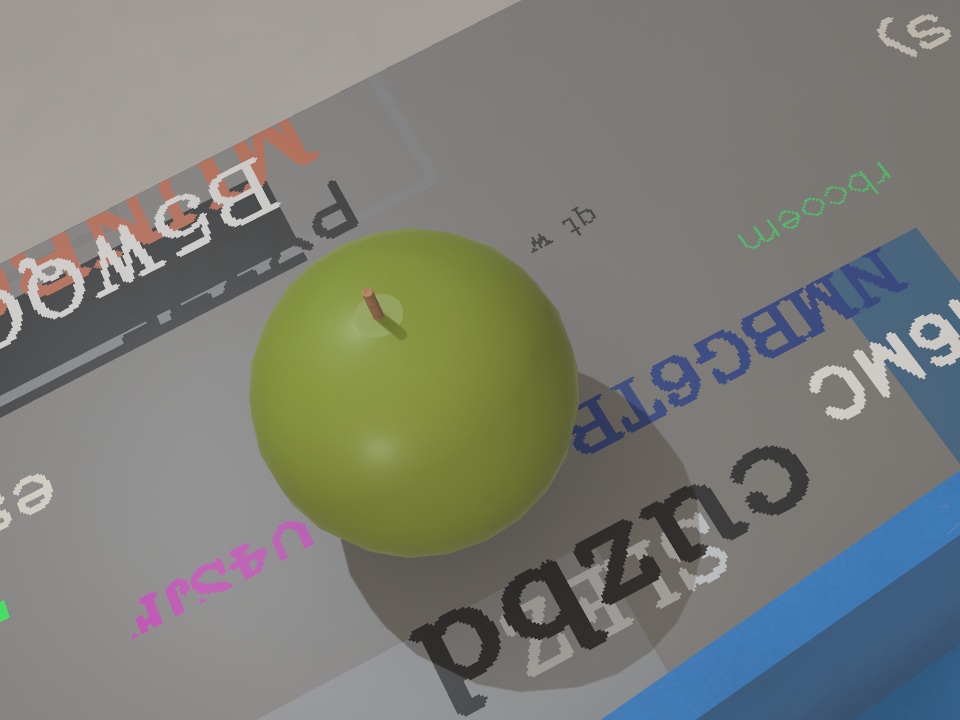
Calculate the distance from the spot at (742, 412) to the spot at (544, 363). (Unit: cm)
7.1 centimeters
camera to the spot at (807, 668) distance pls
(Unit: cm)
32.4 centimeters
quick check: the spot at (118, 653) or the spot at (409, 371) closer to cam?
the spot at (409, 371)
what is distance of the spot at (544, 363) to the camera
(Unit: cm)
37.5 centimeters
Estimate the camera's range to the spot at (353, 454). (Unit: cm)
36.4 centimeters
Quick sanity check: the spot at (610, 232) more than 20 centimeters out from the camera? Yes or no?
yes
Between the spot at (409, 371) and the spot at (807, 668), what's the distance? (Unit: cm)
10.6 centimeters
